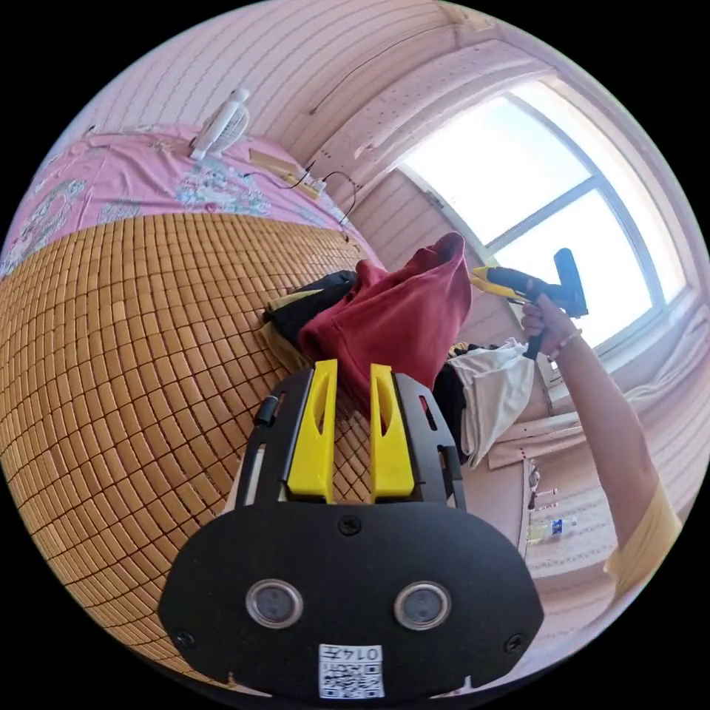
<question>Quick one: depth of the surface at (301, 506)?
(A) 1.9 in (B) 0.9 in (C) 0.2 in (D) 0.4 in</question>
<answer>A</answer>
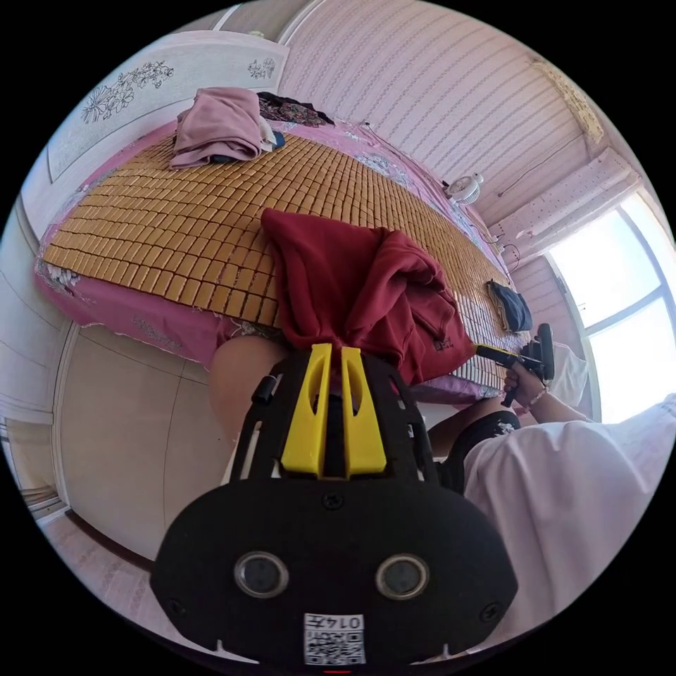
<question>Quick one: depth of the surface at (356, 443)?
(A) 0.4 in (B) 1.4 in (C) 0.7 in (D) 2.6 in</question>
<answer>D</answer>
